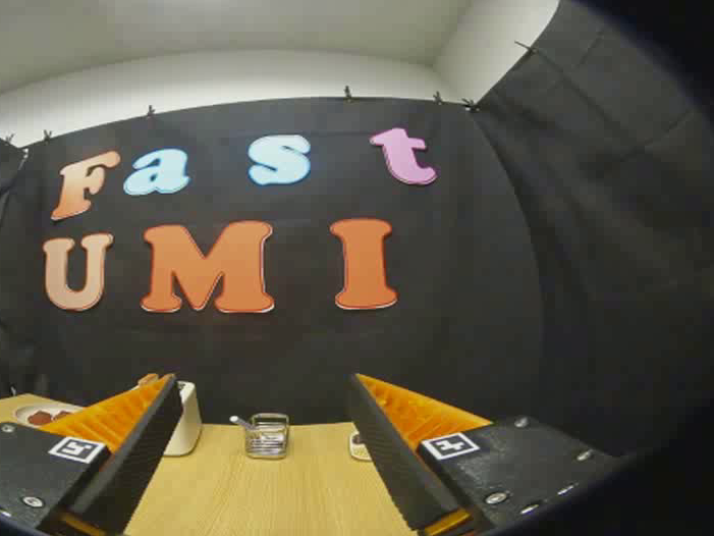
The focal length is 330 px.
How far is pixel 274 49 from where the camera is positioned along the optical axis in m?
1.688

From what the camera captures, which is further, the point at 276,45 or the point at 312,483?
the point at 276,45

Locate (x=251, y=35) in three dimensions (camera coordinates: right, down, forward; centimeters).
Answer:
(-51.0, -168.5, 152.5)

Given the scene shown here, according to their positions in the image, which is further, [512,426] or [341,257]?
[341,257]

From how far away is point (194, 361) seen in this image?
0.760 metres

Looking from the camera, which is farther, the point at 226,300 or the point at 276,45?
the point at 276,45

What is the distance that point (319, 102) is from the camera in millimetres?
965

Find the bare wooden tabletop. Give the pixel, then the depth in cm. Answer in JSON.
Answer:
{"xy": [266, 506], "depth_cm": 35.6}

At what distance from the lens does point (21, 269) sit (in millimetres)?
657

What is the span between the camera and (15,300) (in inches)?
24.54

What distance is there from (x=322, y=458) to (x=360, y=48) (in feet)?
8.087

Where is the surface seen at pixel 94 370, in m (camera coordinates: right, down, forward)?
(-0.725, 0.355, 0.693)

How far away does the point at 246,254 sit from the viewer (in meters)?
0.833

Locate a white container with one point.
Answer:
(185,419)

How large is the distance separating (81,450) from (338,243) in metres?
0.842

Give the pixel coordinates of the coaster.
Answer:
[359, 445]

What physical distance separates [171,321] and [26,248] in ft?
2.045

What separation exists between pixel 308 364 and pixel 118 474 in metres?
0.791

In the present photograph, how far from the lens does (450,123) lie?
1.035 metres

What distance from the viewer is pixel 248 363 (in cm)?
78.6

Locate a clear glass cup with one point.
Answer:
[267,436]
